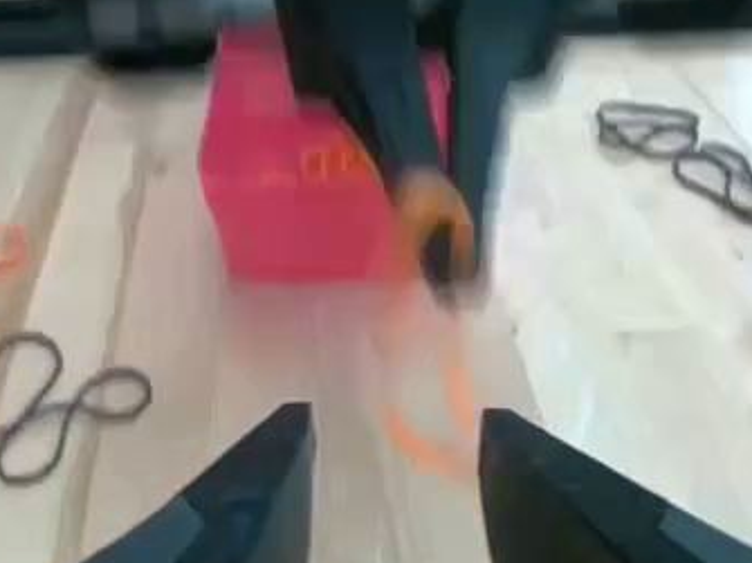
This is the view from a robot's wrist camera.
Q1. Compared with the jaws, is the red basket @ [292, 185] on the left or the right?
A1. Left!

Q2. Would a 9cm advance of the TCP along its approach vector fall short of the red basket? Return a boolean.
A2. True

